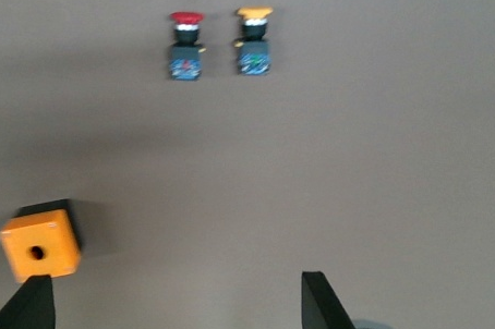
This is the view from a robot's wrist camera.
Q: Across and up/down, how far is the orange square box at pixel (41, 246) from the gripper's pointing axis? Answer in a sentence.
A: It's 189 millimeters left and 131 millimeters down in the gripper's frame.
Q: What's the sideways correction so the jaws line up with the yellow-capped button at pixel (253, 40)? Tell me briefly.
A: 71 millimeters right, approximately.
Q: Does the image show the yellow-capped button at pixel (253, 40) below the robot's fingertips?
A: Nope.
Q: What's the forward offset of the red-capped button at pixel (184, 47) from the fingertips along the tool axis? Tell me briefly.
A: 342 millimeters from the fingertips.
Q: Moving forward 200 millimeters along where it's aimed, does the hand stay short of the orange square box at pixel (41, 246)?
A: yep
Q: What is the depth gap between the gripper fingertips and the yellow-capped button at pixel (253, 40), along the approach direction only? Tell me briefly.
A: Around 352 millimeters to go.
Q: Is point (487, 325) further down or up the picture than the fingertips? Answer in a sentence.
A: Point (487, 325) is further down in the picture.
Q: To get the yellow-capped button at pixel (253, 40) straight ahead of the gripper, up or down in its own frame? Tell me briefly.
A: Move up.
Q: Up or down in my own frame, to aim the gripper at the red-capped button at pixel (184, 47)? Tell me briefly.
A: Go up.
